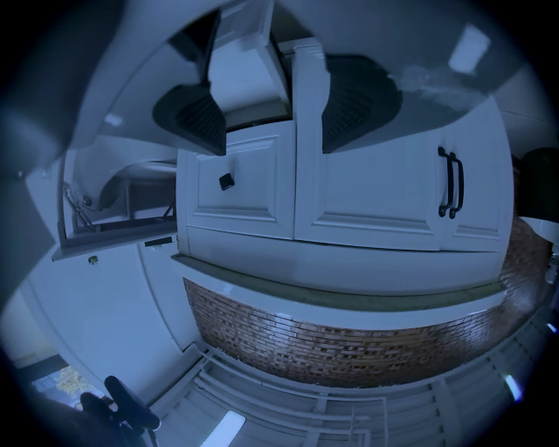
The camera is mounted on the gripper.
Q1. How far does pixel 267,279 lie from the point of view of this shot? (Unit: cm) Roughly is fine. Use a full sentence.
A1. The camera is separated from pixel 267,279 by 26 centimeters.

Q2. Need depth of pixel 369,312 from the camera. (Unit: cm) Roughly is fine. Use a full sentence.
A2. Seen from the camera, pixel 369,312 lies at a depth of 17 centimeters.

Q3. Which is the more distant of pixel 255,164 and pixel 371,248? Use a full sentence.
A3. Comparing how far pixel 255,164 and pixel 371,248 are from the camera, the farther is pixel 255,164.

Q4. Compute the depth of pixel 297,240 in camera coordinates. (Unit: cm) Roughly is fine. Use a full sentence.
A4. The depth of pixel 297,240 is 24 centimeters.

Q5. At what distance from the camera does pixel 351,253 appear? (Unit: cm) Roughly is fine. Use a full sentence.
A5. Pixel 351,253 has a depth from the camera of 20 centimeters.

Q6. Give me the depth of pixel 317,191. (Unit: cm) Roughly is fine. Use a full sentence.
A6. Pixel 317,191 appears at a camera distance of 21 centimeters.

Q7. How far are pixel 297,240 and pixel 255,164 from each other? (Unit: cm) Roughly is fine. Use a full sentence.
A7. The direct distance between pixel 297,240 and pixel 255,164 works out to 16 centimeters.

